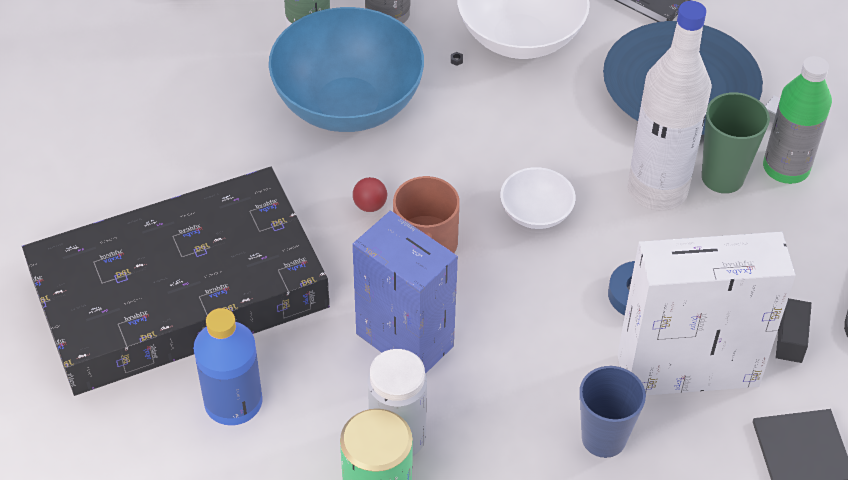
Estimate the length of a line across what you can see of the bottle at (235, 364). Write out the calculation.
Real size ~ 6.3 cm
Edges: (198, 371), (257, 361)
Size in pixels = sqrt((257 - 198)**2 + (371 - 361)**2) = 60 px
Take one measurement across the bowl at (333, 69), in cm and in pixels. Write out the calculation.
Real size ~ 19.5 cm
Edges: (269, 69), (422, 69)
Size in pixels = 422 - 269 = 153 px
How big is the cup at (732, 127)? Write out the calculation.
Real size ~ 12.5 cm
Edges: (707, 186), (746, 95)
Size in pixels = sqrt((746 - 707)**2 + (186 - 95)**2) = 99 px
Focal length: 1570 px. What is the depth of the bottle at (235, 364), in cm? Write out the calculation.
Depth = focal length * real size / size in pixels = 1570 * 6.3 / 60 = 164.8 cm
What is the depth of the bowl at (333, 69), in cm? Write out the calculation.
Depth = focal length * real size / size in pixels = 1570 * 19.5 / 153 = 200.1 cm
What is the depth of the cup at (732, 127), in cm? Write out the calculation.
Depth = focal length * real size / size in pixels = 1570 * 12.5 / 99 = 198.2 cm
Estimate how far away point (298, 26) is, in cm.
202.8
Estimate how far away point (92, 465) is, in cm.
170.1
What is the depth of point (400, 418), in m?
1.614
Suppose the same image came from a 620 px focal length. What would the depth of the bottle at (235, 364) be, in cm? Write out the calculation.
Depth = focal length * real size / size in pixels = 620 * 6.3 / 60 = 65.1 cm
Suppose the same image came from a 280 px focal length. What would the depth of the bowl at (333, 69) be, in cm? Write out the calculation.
Depth = focal length * real size / size in pixels = 280 * 19.5 / 153 = 35.7 cm
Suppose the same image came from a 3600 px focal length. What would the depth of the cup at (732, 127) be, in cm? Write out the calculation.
Depth = focal length * real size / size in pixels = 3600 * 12.5 / 99 = 454.5 cm
